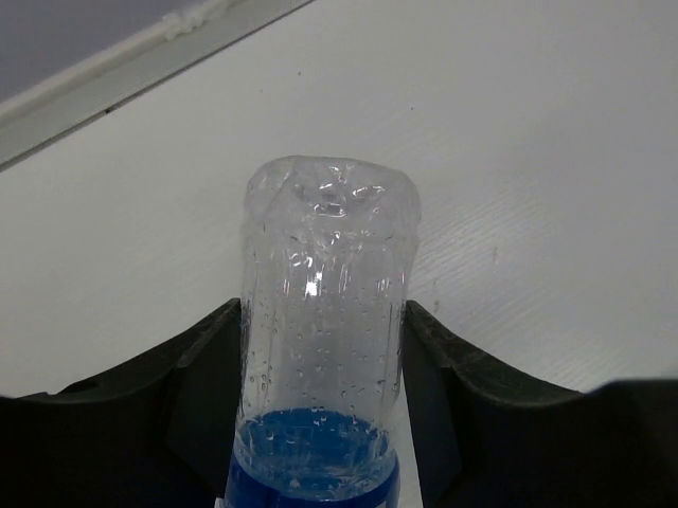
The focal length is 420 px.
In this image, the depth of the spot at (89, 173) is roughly 22.6 centimetres.
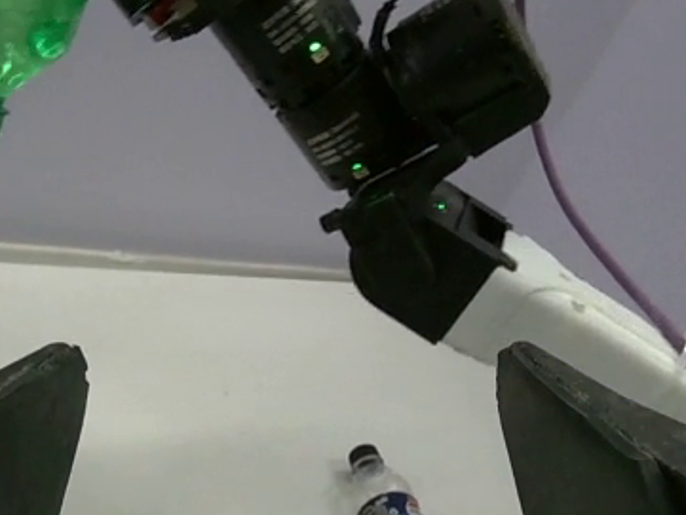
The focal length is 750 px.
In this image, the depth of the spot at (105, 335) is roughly 72.2 centimetres.
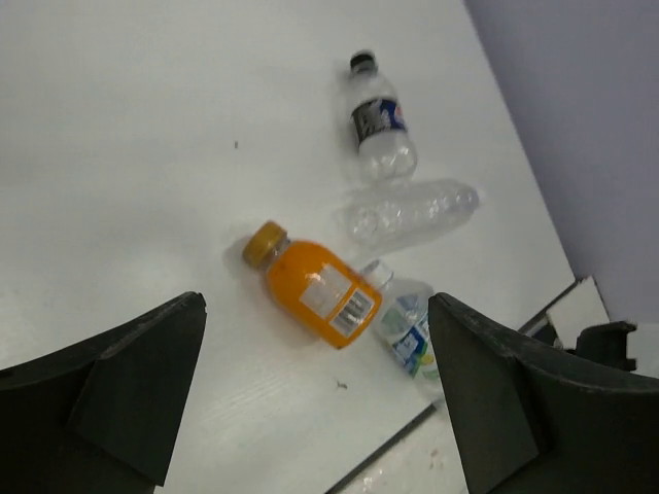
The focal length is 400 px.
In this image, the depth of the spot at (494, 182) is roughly 61.9 centimetres.
